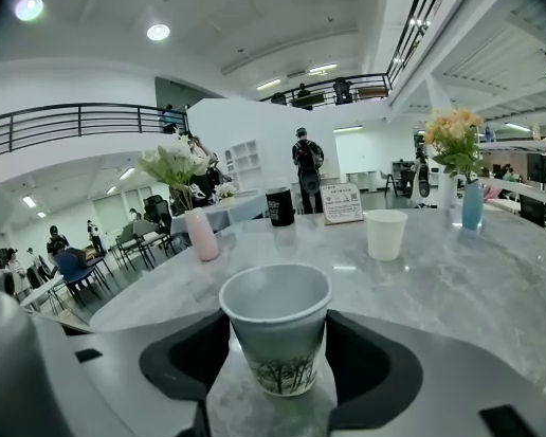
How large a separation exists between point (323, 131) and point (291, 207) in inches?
131.66

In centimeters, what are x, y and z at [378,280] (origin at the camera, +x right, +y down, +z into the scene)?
(15.2, 8.7, 19.4)

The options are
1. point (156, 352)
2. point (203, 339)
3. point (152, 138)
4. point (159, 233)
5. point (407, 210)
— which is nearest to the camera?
point (156, 352)

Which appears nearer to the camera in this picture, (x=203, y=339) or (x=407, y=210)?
(x=203, y=339)

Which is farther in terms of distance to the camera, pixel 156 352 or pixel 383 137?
pixel 383 137

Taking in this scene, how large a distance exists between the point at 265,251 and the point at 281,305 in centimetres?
25.5

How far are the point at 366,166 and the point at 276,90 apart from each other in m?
4.24

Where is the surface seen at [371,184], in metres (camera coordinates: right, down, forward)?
(3.052, -1.102, 4.476)

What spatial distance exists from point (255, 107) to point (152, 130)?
280.0cm

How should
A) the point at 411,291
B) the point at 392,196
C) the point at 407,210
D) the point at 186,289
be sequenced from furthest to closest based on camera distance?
the point at 392,196 → the point at 407,210 → the point at 186,289 → the point at 411,291

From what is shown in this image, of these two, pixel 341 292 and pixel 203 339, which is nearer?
pixel 203 339

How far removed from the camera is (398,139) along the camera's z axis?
388.2 cm

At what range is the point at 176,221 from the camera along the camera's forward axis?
1.38 metres

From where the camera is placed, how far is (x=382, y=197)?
12.740 ft

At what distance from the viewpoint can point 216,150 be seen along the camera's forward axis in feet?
13.02

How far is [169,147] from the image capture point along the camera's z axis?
1.014ft

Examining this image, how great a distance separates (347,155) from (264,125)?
9.015 feet

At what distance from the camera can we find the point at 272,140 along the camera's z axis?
3.47m

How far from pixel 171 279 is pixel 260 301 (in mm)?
296

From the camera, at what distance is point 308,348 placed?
0.08m

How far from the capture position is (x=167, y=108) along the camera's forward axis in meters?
3.83

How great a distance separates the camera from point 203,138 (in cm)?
402.3

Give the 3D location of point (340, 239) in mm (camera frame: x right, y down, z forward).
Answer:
(156, 48, 352)
